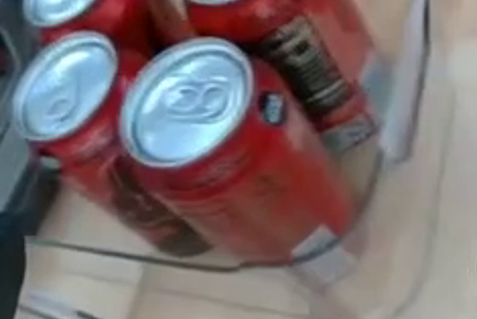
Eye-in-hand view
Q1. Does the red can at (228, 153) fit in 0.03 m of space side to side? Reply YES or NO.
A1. NO

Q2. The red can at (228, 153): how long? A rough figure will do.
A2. 0.10 m

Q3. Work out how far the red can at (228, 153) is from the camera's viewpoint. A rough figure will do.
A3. 0.23 m

